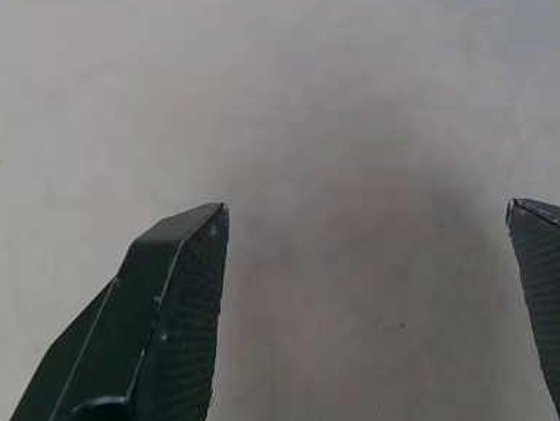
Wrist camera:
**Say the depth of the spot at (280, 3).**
7.6 in.

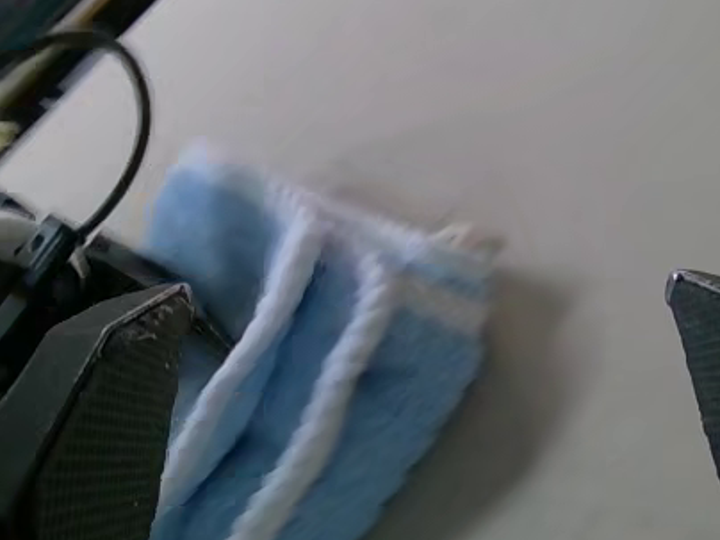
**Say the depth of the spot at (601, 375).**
6.6 in.

